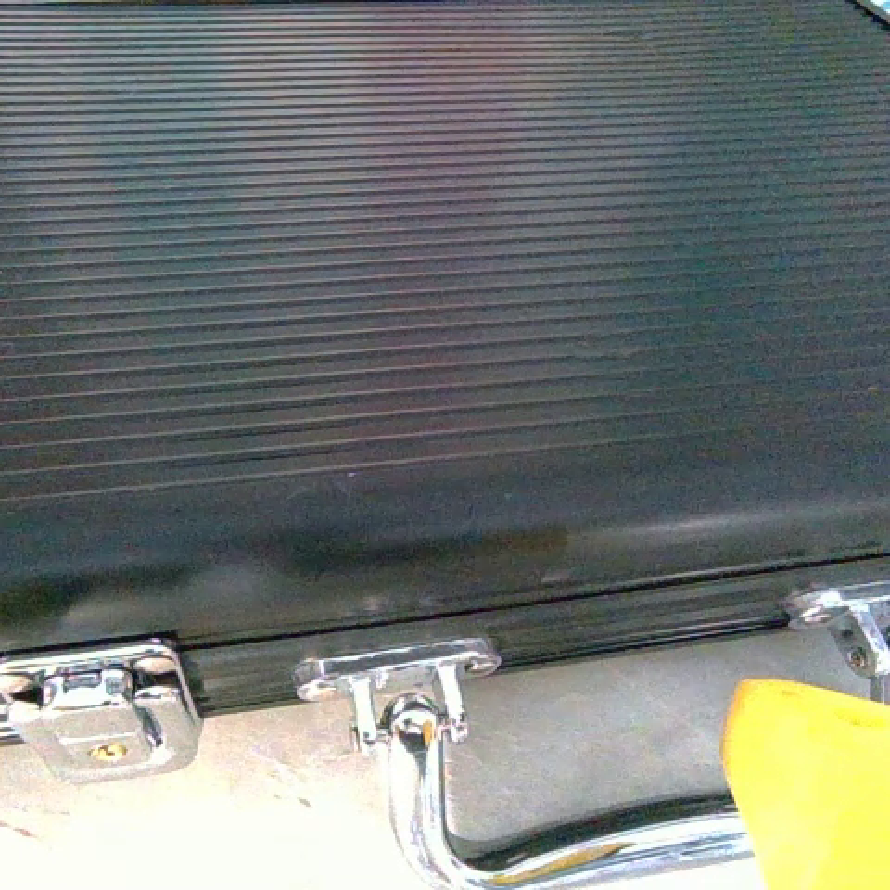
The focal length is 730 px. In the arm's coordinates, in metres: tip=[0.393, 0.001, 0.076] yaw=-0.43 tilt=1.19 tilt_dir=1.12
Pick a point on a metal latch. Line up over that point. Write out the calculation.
Metal latch: at (101, 712)
Spot straight below the gripper: (341, 838)
Offset right in the picture: about -0.038 m
Offset up in the picture: about 0.008 m
Picture right, in the arm's axes = (cos(yaw), sin(yaw)) = (cos(-0.43), sin(-0.43)) = (0.909, -0.417)
Picture up, in the arm's axes = (-sin(yaw), cos(yaw)) = (0.417, 0.909)
Move = offset right * picture right + offset up * picture up = -0.038 * (0.909, -0.417) + 0.008 * (0.417, 0.909) = (-0.031, 0.023) m
Target = tip + move = (0.393, 0.001) + (-0.031, 0.023) = (0.362, 0.024) m
Length of the move = sqrt((-0.031)^2 + 0.023^2) = 0.039 m
Lined up before moving (within 0.02 m)? 0.039 >= 0.02, so no
